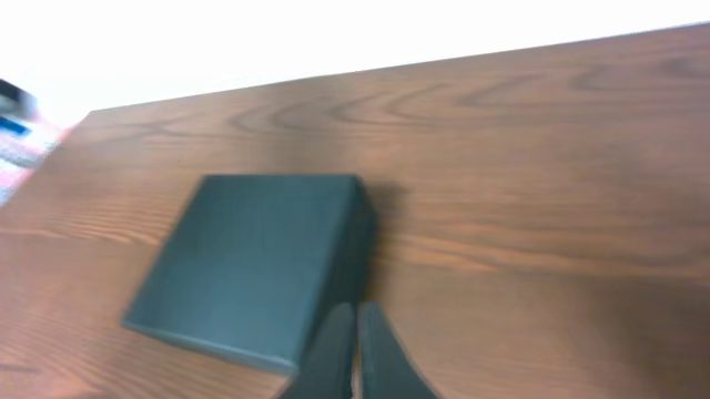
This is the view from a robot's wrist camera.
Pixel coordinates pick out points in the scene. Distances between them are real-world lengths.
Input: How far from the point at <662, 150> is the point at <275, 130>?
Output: about 49.7 centimetres
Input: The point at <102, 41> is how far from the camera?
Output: about 74.4 centimetres
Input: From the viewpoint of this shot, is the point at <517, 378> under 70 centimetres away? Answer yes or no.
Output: yes
